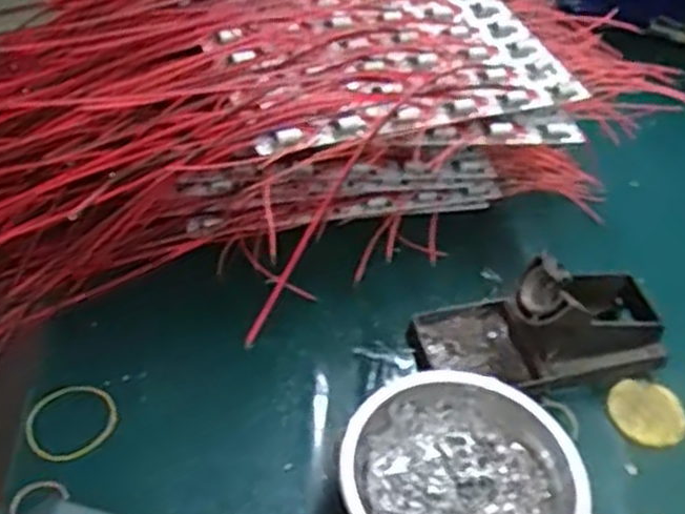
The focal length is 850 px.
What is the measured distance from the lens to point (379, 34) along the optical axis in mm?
572

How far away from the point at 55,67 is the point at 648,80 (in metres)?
0.423

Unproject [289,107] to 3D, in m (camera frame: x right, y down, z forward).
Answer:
(-0.032, -0.089, 0.500)

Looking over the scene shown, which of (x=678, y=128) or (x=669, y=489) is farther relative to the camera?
(x=678, y=128)

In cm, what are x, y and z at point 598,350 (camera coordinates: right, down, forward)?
(15.8, 5.8, 53.4)

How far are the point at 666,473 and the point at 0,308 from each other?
45.4cm

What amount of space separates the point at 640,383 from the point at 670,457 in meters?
0.052

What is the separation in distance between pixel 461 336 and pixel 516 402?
0.272ft

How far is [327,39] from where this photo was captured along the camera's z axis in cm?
55.8

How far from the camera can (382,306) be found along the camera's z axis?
56.8 cm

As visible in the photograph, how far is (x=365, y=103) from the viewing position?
1.710 ft

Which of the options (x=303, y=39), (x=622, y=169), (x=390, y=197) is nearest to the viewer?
(x=303, y=39)

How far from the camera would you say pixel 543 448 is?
18.87 inches

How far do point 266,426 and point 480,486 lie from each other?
0.128 metres

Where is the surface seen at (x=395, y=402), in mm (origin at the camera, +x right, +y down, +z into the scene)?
(30, 83, 489)

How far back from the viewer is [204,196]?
568 millimetres

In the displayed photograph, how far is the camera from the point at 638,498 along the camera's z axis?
1.635 feet

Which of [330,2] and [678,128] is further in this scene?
[678,128]

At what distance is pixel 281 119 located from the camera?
49.7 cm

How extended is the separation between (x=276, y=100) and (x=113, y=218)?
144 millimetres

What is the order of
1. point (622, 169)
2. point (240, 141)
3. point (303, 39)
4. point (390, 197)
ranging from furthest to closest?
point (622, 169)
point (390, 197)
point (303, 39)
point (240, 141)

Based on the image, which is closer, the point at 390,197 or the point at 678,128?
the point at 390,197

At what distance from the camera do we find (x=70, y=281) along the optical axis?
0.586 m
